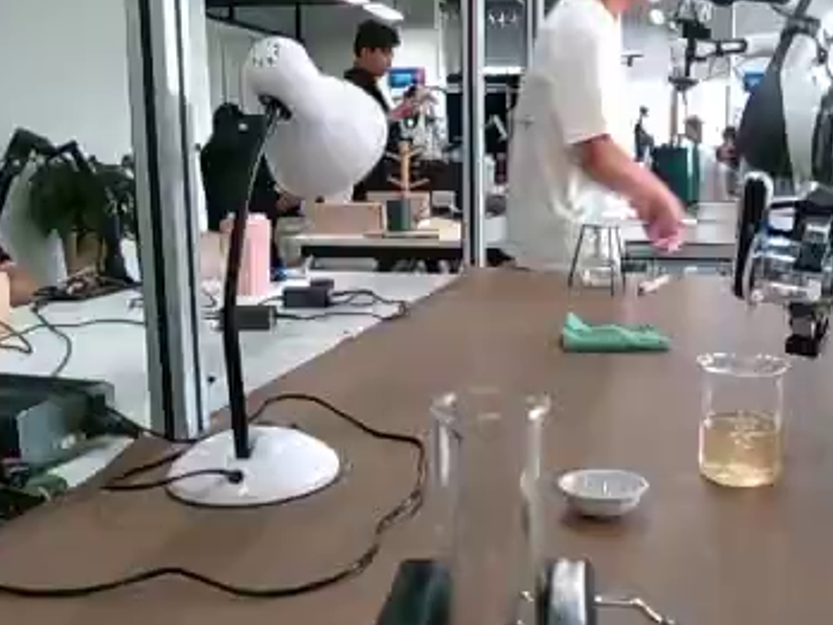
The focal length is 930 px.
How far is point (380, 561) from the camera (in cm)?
62.1
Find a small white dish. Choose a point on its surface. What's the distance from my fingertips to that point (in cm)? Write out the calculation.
Where the fingertips would meet: pixel (499, 609), depth: about 15.6 cm
Small white dish: pixel (595, 492), depth: about 69.4 cm
Ahead = object depth - fingertip depth = 69.4 - 15.6 = 53.8 cm
Right of the fingertips: about 4.4 cm
Down from the fingertips: about 8.7 cm
Distance = sqrt(ahead^2 + right^2 + down^2) = sqrt(53.8^2 + 4.4^2 + 8.7^2) = 54.7 cm
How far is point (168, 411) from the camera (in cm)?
85.6
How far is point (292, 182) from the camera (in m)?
0.799
